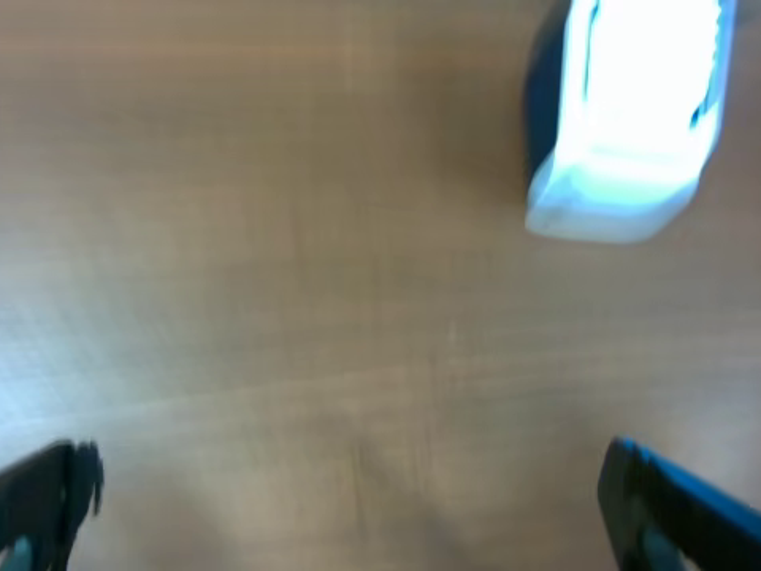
Along the gripper's axis, how far is the point at x=623, y=121 ahead of the jaws? Give it in metres. 0.213
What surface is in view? A brown, wood-like surface
Which way should the end effector shift to line up with the point at x=623, y=121, left or right? right
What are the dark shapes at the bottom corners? The gripper's fingers
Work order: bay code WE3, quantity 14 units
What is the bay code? The bay code is WE3.
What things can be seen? A bright white object with a dark side and two dark gripper fingertips are seen over a brown surface.
